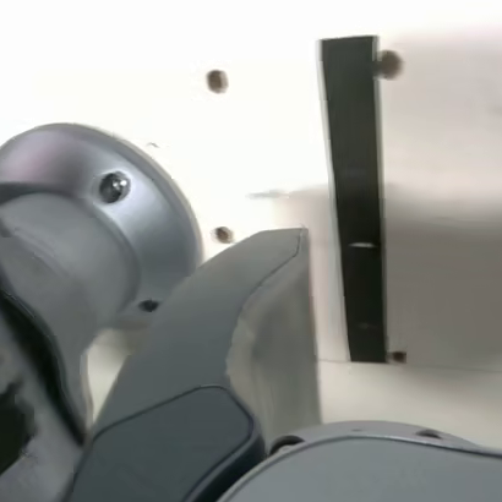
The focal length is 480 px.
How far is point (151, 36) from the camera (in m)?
0.17
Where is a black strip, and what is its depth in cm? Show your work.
Position in the image: (354, 191)
Opposite edges: (333, 201), (382, 199)
Size in pixels = sqrt((382 - 333)^2 + (201 - 199)^2) = 49 px
True size ≈ 2.0 cm
Distance = focal length * true size / size in pixels = 480 * 2.0 / 49 = 19.6 cm
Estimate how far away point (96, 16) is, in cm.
17.5
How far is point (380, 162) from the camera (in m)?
0.18
